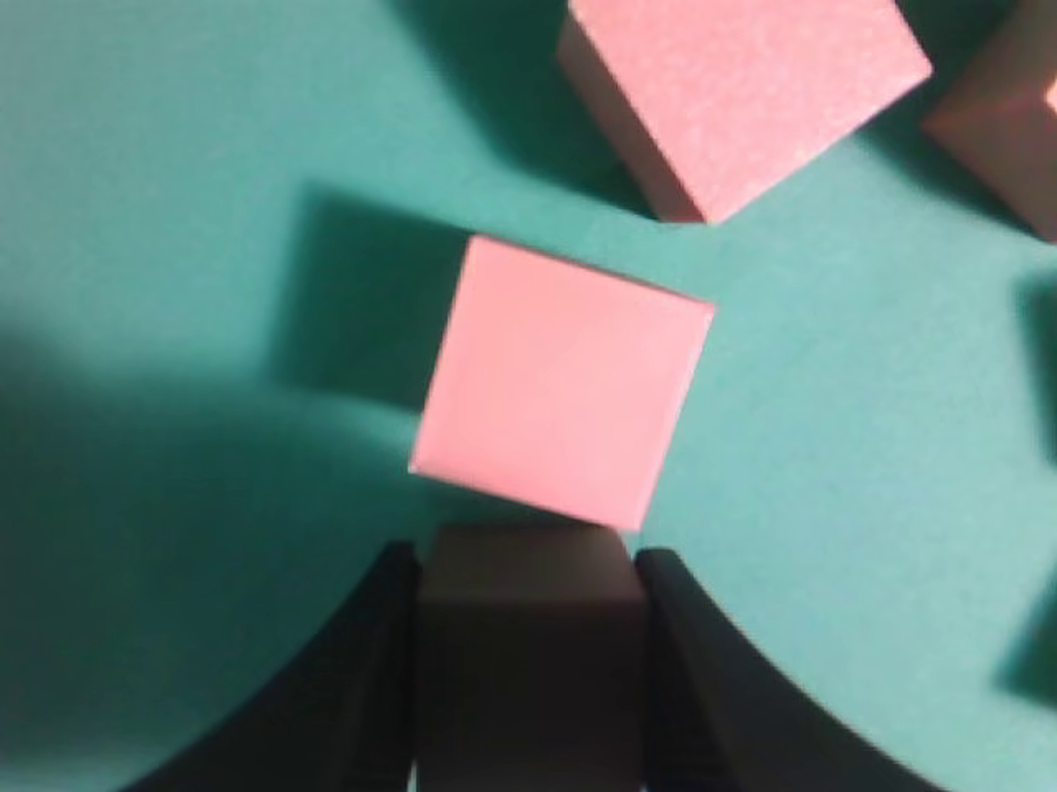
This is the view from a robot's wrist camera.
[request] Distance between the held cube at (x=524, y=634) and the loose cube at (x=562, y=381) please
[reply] about 3.0 centimetres
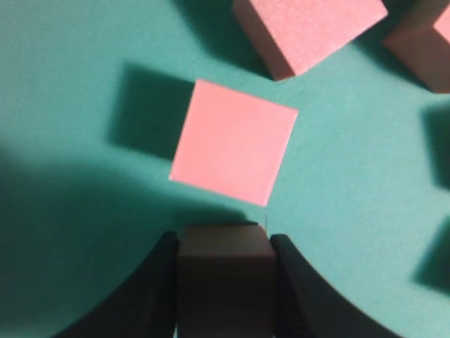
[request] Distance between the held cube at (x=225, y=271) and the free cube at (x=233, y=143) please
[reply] about 3.6 centimetres
